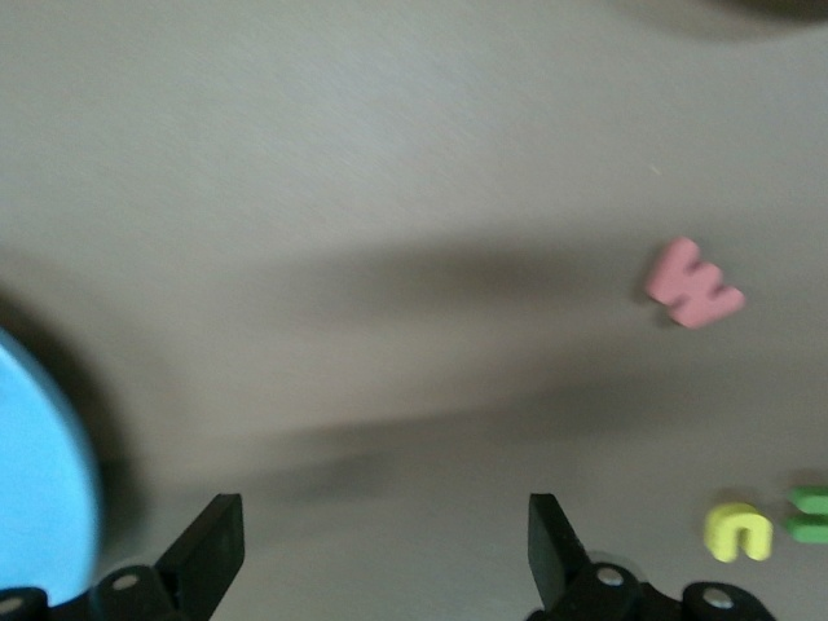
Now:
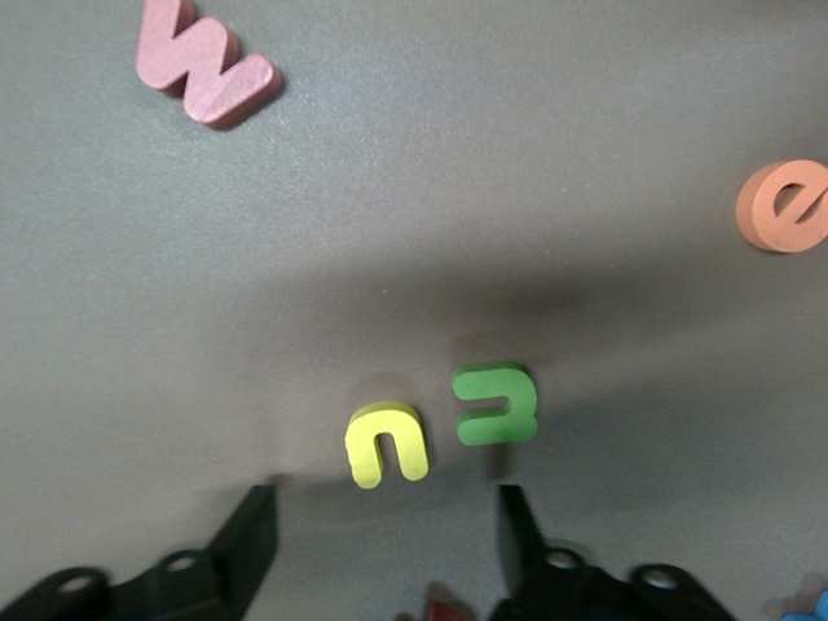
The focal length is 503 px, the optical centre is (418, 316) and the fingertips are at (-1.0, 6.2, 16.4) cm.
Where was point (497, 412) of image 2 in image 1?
[823, 522]
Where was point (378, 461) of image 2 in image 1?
[736, 545]
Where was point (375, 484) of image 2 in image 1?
[731, 560]
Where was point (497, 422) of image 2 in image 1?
[826, 530]
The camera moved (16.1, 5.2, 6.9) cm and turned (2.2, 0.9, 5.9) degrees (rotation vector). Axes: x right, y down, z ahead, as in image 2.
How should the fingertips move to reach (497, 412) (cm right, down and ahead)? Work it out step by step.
Match in image 1: (823, 522)
Lens distortion: small
Without the rotation = (823, 522) rotated by (-2.2, -0.9, -5.9) degrees = (836, 499)
Disparity in x = 836 − 497 = 339 px
Pixels from centre = 836 − 418 = 418 px
Depth = (focal length × move right − pixels from centre × move ahead) / disparity = (503 × 16.1 − 418 × 6.9) / 339 = (8098.3 − 2884.2) / 339 = 5214.1 / 339 = 15.4 cm
Right of the camera = (x − centre x) × depth / focal length = (497 − 418) × 15.4 / 503 = 2.4 cm
Down from the camera = (y − centre y) × depth / focal length = (412 − 316) × 15.4 / 503 = 2.9 cm
Offset = (right, down, depth) − fingertips = (2.4, 2.9, 15.4) − (-1.0, 6.2, 16.4) = (3.4, -3.3, -1.0) cm
Is that point where the fingertips would close? no
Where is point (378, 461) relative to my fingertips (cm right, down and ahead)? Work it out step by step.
Match in image 1: (736, 545)
Lens distortion: small
Without the rotation = (736, 545) rotated by (-2.2, -0.9, -5.9) degrees = (753, 532)
Disparity in x = 753 − 378 = 375 px
Pixels from centre = 753 − 418 = 335 px
Depth = (focal length × move right − pixels from centre × move ahead) / disparity = (503 × 16.1 − 335 × 6.9) / 375 = (8098.3 − 2311.5) / 375 = 5786.8 / 375 = 15.4 cm
Right of the camera = (x − centre x) × depth / focal length = (378 − 418) × 15.4 / 503 = -1.2 cm
Down from the camera = (y − centre y) × depth / focal length = (461 − 316) × 15.4 / 503 = 4.4 cm
Offset = (right, down, depth) − fingertips = (-1.2, 4.4, 15.4) − (-1.0, 6.2, 16.4) = (-0.2, -1.8, -1.0) cm
Is that point where the fingertips would close? no
